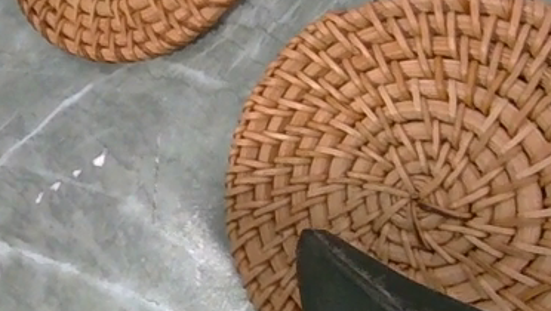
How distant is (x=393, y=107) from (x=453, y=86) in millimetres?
13

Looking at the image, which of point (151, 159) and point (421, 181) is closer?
point (421, 181)

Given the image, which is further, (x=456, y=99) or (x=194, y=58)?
(x=194, y=58)

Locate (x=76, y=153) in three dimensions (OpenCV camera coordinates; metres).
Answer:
(-0.065, -0.001, 0.203)

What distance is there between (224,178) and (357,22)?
54mm

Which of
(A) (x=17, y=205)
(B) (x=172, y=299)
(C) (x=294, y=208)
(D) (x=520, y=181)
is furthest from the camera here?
(A) (x=17, y=205)

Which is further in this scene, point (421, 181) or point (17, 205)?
point (17, 205)

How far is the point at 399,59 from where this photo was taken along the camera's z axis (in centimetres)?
15.6

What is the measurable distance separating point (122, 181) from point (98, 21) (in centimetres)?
5.0

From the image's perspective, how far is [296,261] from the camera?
15.3 centimetres

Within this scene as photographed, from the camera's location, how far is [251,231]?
0.17m

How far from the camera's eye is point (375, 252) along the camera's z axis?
0.16 metres

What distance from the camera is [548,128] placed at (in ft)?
0.47

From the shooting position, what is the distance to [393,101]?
155 millimetres

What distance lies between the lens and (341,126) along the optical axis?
16.0 centimetres

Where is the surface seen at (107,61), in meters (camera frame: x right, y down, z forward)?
(-0.051, -0.029, 0.192)

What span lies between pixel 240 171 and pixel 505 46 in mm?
68

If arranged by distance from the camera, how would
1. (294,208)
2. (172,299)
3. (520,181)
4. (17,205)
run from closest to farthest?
1. (520,181)
2. (294,208)
3. (172,299)
4. (17,205)

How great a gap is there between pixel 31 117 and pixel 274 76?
94 mm

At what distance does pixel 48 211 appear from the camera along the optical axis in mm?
208

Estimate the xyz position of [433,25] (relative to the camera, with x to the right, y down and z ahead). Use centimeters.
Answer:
(3.4, -2.9, 15.3)

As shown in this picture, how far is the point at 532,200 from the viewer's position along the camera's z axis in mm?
144

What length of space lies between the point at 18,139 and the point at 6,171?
0.01 m
